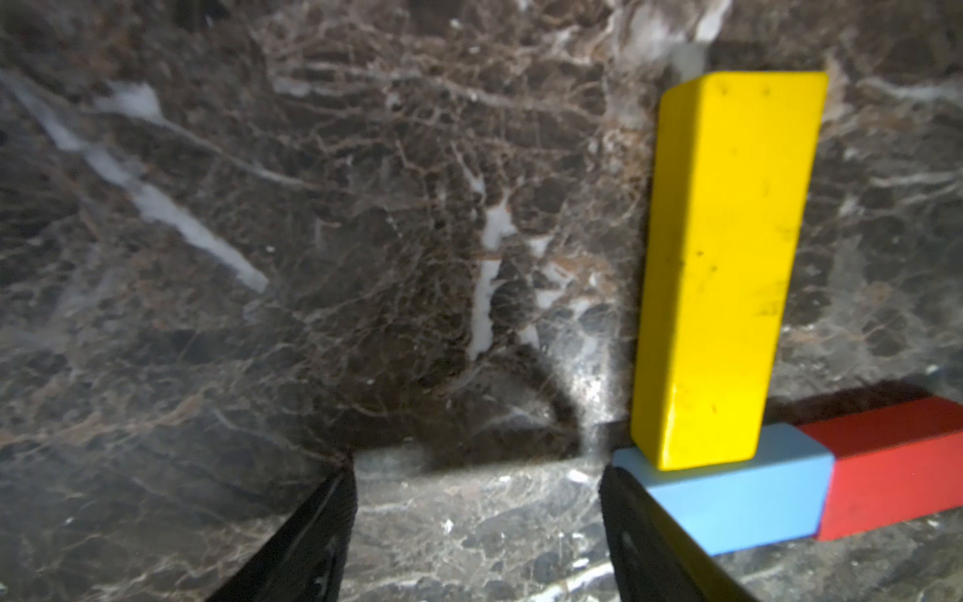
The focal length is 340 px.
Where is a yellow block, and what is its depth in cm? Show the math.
Location: (737, 136)
Edge pixels: (678, 468), (747, 73)
Size in the image = √((747 - 678)² + (468 - 73)²) = 401 px
Actual size ≈ 8.7 cm
Depth = focal length × actual size / size in the image = 340 × 8.7 / 401 = 7.4 cm
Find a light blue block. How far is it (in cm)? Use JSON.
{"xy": [754, 502], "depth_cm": 9.5}
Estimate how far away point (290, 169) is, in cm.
7.3
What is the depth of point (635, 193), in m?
0.085
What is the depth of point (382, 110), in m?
0.073
